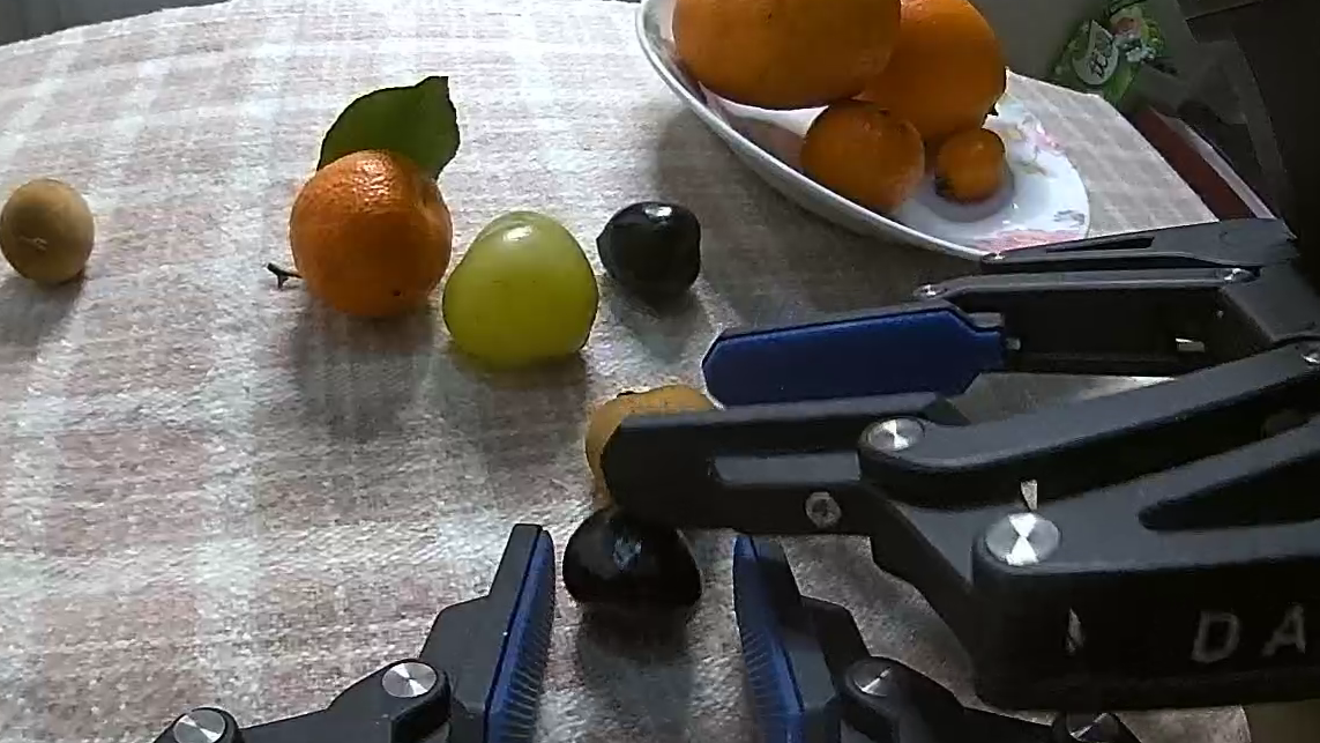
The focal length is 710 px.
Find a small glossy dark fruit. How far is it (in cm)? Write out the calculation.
Location: (648, 243)
Edge pixels: (649, 201), (649, 302)
Size in pixels = 302 − 201 = 101 px
Real size ≈ 2.5 cm
Distance = focal length × real size ÷ size in pixels = 710 × 2.5 ÷ 101 = 17.6 cm
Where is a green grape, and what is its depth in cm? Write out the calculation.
Location: (520, 301)
Edge pixels: (444, 315), (591, 266)
Size in pixels = √((591 − 444)² + (315 − 266)²) = 155 px
Real size ≈ 3.3 cm
Distance = focal length × real size ÷ size in pixels = 710 × 3.3 ÷ 155 = 15.1 cm
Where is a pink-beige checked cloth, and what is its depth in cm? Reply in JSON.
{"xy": [110, 510], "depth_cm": 10.8}
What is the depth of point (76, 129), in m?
0.170
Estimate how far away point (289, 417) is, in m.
0.134
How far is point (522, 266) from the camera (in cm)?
14.1
